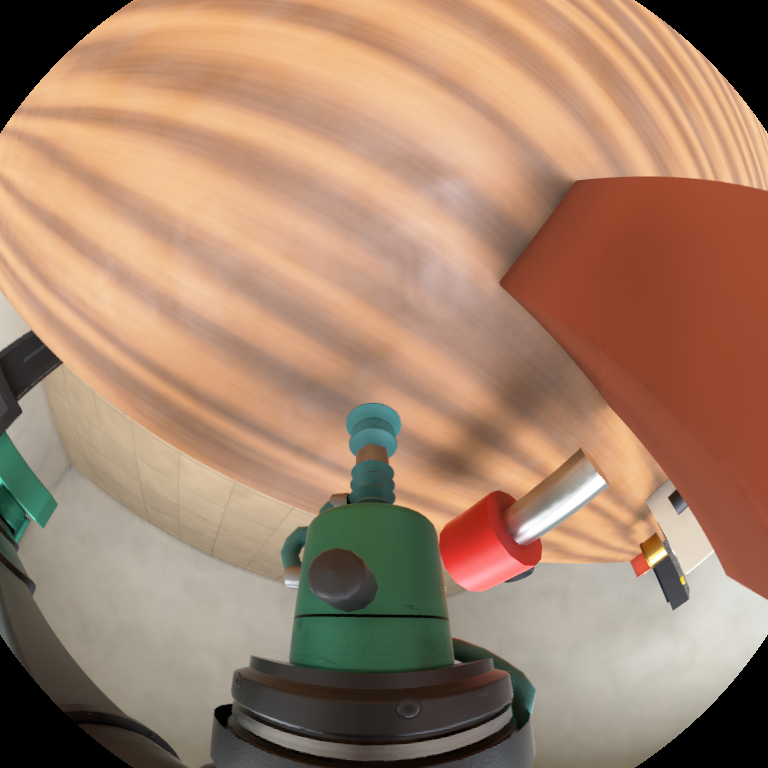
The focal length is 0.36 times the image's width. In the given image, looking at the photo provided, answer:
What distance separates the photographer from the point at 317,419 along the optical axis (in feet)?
0.559

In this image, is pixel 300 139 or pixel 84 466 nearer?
pixel 300 139

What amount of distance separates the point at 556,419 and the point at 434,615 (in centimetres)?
17.7

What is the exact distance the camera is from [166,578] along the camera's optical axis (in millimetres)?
1688

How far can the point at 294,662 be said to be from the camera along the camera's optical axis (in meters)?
0.035

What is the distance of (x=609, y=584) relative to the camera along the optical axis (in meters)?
1.366

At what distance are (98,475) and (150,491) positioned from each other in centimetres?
93.7

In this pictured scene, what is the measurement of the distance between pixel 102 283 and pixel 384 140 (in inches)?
7.90

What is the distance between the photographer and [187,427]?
17.5cm

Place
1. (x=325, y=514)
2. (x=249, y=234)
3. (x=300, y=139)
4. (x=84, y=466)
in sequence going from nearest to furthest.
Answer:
(x=325, y=514) → (x=300, y=139) → (x=249, y=234) → (x=84, y=466)

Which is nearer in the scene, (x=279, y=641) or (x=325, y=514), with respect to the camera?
(x=325, y=514)

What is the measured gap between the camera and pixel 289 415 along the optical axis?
6.63 inches

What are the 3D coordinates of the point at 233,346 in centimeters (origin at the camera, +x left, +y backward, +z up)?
(8.7, -14.2, 2.2)

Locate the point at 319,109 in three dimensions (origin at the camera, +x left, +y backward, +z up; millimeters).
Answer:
(30, -79, 126)

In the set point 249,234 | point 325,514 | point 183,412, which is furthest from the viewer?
point 183,412

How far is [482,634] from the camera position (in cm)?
206.4

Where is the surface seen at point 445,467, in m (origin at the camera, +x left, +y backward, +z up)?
(-0.046, -0.197, -0.062)

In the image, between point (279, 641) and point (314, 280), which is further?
point (279, 641)

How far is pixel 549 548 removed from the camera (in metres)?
0.317

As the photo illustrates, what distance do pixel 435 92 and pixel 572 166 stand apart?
0.261 feet

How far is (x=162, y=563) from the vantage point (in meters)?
1.777

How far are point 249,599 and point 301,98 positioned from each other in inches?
137.40

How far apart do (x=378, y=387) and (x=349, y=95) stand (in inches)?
6.21
